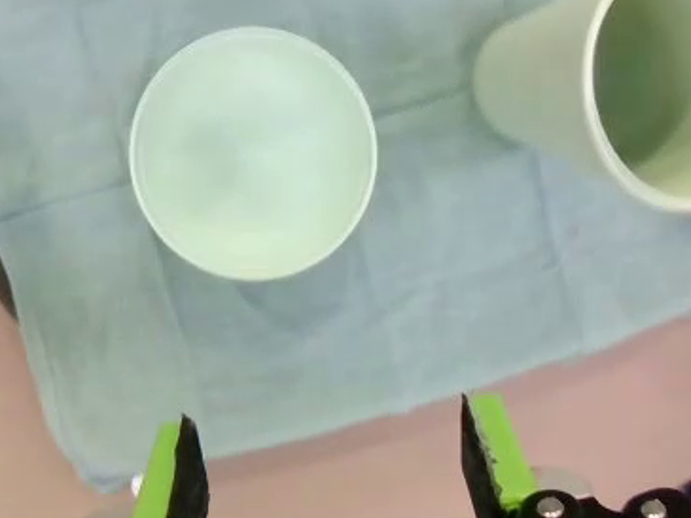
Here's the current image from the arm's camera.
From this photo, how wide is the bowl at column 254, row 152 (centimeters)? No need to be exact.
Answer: Measured across, the bowl at column 254, row 152 comes to 12 centimetres.
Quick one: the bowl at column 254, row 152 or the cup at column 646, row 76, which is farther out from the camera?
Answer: Of the cup at column 646, row 76 and the bowl at column 254, row 152, the one farther from the camera is the bowl.
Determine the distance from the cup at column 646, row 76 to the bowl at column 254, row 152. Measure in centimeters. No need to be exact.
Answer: From the cup at column 646, row 76 to the bowl at column 254, row 152 it is 20 centimetres.
